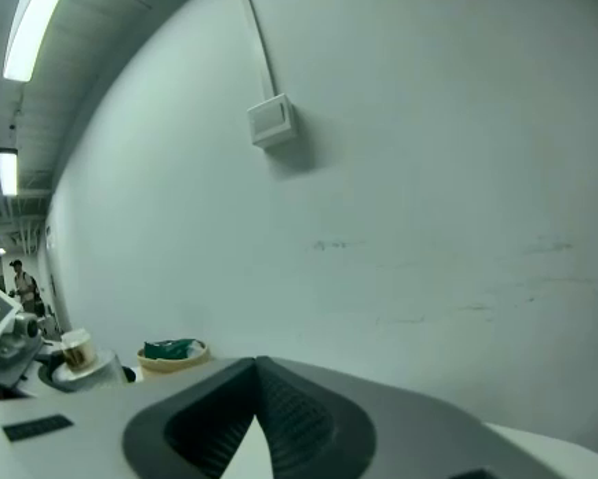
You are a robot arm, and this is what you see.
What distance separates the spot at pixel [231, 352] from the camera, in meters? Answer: 0.504 m.
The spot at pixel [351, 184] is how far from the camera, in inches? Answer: 15.2 in.
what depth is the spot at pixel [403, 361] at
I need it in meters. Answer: 0.359 m.
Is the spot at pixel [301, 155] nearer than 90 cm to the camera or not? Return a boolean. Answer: True
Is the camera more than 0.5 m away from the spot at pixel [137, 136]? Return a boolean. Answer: True
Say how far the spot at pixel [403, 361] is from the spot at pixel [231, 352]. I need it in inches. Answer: 16.8 in.
